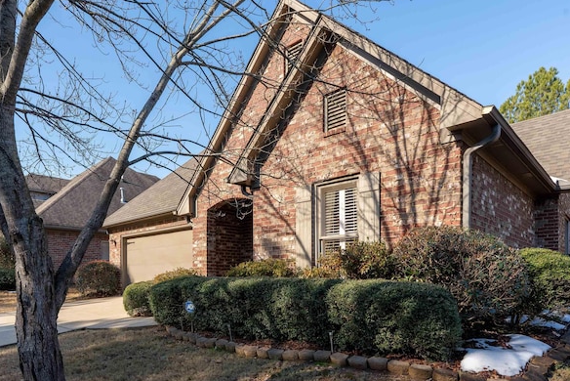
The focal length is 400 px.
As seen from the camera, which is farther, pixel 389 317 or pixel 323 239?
pixel 323 239

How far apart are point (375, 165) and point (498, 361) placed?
4.02 metres

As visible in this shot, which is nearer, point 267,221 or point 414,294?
point 414,294

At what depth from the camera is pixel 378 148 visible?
7343mm

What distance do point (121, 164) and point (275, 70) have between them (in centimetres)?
755

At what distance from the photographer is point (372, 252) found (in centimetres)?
651

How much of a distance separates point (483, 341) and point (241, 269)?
16.8 feet

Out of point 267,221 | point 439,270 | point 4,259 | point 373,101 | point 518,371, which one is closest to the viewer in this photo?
point 518,371

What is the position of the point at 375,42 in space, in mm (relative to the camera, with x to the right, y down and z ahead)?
(1665, -2724, 7383)

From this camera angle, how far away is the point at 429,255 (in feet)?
17.7

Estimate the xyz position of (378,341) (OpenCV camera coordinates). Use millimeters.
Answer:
(1070, 1728, 4575)

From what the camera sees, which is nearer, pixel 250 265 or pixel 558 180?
pixel 250 265

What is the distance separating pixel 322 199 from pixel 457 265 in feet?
11.5

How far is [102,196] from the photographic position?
4.28m

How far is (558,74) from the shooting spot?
32341 millimetres

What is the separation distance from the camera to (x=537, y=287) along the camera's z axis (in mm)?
5548

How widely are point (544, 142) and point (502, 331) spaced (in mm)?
10818

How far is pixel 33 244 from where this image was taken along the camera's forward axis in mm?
3676

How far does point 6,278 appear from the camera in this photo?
55.9 feet

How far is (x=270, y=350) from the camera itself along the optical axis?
530 centimetres

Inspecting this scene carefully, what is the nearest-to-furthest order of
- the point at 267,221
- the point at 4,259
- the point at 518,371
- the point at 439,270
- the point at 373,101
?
the point at 518,371 → the point at 439,270 → the point at 373,101 → the point at 267,221 → the point at 4,259

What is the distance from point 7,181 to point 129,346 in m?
3.74

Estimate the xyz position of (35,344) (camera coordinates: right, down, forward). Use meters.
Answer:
(-2.19, 1.35, 3.57)
